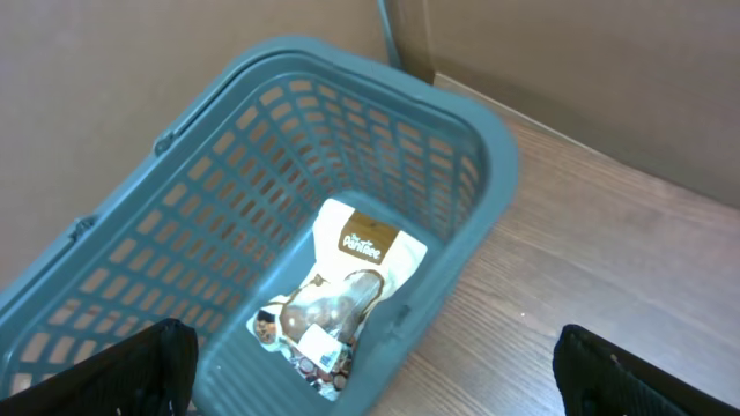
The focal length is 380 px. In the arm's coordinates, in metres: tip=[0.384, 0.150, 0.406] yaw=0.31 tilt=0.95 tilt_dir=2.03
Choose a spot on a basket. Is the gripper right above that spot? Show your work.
Basket: pixel (315, 126)
Going straight down, the gripper lands at: (438, 391)
Offset right in the image ≈ -0.118 m
Offset up in the image ≈ 0.280 m
Image right, in the arm's axes = (cos(yaw), sin(yaw)) = (cos(0.31), sin(0.31)) = (0.952, 0.305)
Image up, in the arm's axes = (-sin(yaw), cos(yaw)) = (-0.305, 0.952)
Move = offset right · image right + offset up · image up = -0.118 · (0.952, 0.305) + 0.280 · (-0.305, 0.952) = (-0.198, 0.231) m
Target = tip + move = (0.384, 0.150) + (-0.198, 0.231) = (0.186, 0.381) m
Length of the move = √((-0.198)² + 0.231²) = 0.304 m
Lined up (within 0.02 m)? 0.304 ≥ 0.02, so no
